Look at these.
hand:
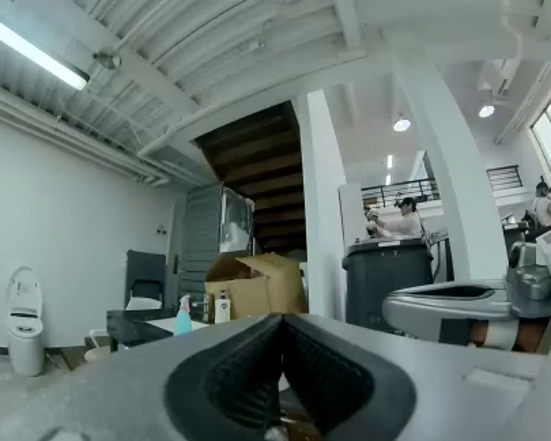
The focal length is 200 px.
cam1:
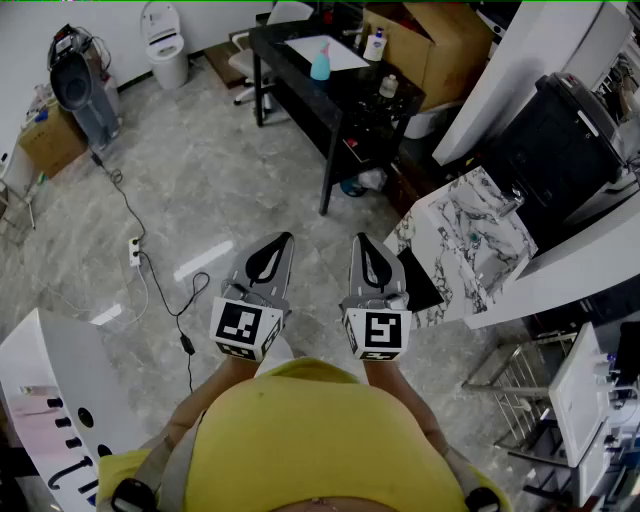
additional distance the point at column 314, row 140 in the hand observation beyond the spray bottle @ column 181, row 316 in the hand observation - 0.7 metres
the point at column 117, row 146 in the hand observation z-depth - 2.5 metres
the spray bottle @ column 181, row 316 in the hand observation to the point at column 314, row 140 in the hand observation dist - 1.5 metres
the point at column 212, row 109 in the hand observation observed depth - 1.8 metres
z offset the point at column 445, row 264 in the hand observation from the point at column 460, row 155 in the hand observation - 0.4 metres
